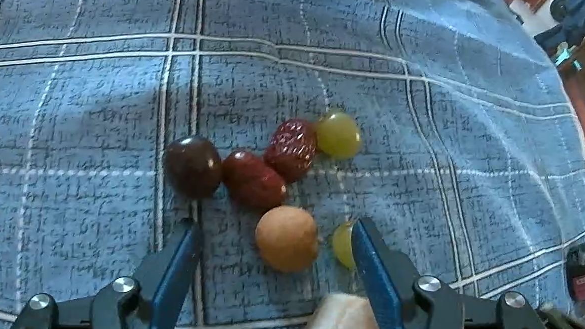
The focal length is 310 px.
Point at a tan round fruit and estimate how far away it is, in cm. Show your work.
Location: (286, 238)
Edges: (255, 239), (318, 239)
Apparent size = 318 - 255 = 63 px
Real size ≈ 2.5 cm
Depth = focal length * real size / apparent size = 310 * 2.5 / 63 = 12.3 cm
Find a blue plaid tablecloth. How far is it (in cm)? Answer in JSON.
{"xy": [79, 85], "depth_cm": 13.7}
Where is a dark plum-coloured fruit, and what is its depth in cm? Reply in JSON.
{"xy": [193, 167], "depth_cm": 11.7}
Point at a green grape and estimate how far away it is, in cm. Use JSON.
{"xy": [343, 244], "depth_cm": 12.8}
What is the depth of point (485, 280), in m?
0.148
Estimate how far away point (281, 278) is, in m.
0.125
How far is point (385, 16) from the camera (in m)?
0.230
